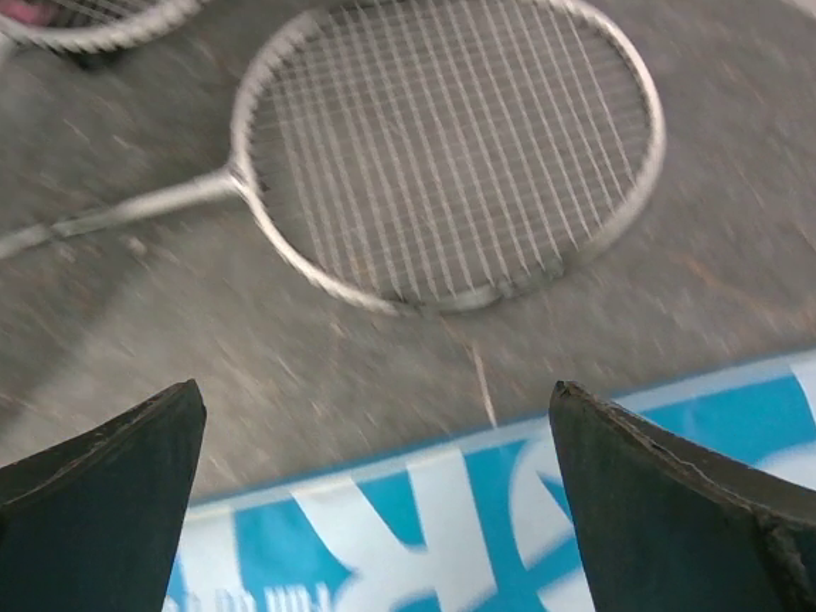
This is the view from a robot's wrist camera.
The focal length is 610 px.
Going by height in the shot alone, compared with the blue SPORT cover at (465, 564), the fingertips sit higher.
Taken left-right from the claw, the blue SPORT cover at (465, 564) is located 4 cm right.
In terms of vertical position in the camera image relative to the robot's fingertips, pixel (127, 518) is further down.
